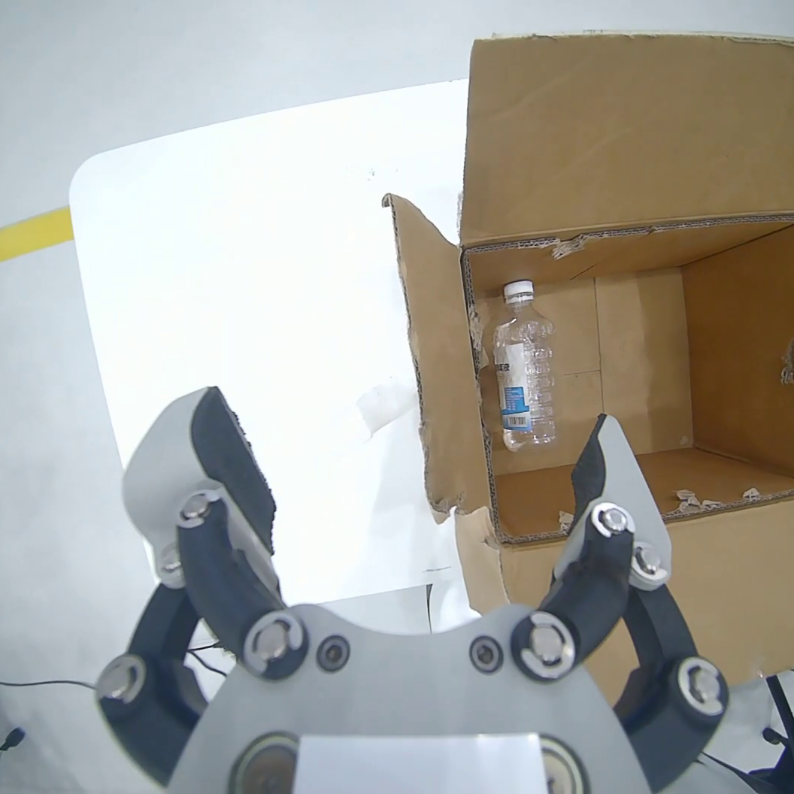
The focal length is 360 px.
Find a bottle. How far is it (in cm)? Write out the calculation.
Pixel: (521, 340)
Edges: (495, 366), (550, 365)
Span in the image = sqrt((550 - 495)^2 + (366 - 365)^2) = 55 px
True span: about 5.7 cm
Distance = focal length * true span / span in the image = 360 * 5.7 / 55 = 37.3 cm
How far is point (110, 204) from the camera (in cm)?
40.6
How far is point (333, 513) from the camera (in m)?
0.442
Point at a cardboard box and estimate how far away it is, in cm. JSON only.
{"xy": [658, 180], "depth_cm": 23.1}
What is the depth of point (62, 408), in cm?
101.9
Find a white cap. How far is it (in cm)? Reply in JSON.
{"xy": [518, 288], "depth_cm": 37.9}
